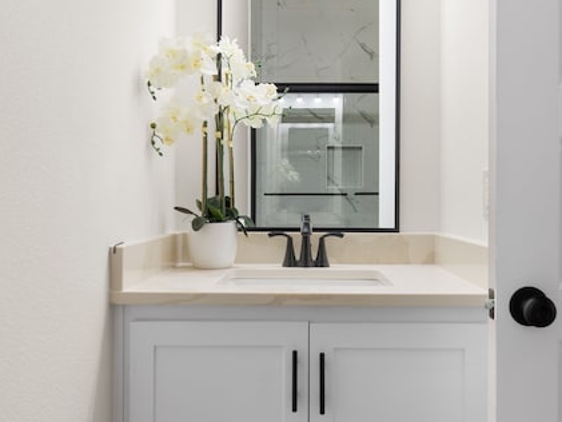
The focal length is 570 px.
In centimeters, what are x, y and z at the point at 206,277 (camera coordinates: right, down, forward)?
(-21, 19, 162)

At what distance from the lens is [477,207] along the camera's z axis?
5.05 feet

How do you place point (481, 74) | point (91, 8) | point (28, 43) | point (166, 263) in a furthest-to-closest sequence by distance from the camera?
point (166, 263) → point (481, 74) → point (91, 8) → point (28, 43)

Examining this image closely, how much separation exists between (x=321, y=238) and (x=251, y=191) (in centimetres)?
30

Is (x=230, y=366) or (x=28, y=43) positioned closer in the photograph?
(x=28, y=43)

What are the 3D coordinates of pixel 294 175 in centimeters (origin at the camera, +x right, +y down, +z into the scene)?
(5, -12, 194)

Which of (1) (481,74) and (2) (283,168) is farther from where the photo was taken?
(2) (283,168)

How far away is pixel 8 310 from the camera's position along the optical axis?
85cm

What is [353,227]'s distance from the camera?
1945 millimetres

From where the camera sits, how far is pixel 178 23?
1.96 metres

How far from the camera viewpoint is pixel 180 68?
5.01 ft

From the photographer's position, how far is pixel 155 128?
162 centimetres

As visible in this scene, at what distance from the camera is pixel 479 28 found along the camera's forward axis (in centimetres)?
149

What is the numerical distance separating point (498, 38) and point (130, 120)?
35.0 inches

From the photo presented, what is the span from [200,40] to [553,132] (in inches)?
38.3

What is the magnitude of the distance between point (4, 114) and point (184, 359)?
0.69 meters

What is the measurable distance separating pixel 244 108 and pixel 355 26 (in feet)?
1.83

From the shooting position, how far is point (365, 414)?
128cm

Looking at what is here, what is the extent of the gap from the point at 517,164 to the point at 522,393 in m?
0.41

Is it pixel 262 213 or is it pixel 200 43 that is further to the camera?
pixel 262 213

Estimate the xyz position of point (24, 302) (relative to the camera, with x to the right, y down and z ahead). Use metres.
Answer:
(-0.40, 0.14, 0.90)

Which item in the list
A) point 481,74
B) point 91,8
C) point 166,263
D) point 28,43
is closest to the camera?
point 28,43

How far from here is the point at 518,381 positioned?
1.00m
